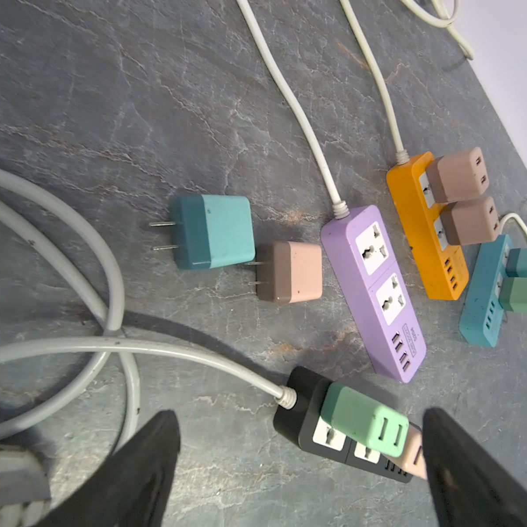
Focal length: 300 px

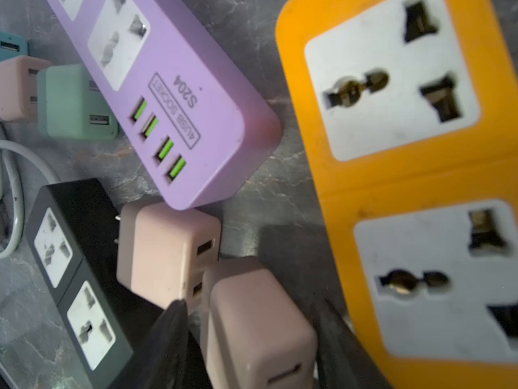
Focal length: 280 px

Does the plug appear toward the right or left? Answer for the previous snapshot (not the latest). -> right
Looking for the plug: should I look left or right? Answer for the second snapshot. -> left
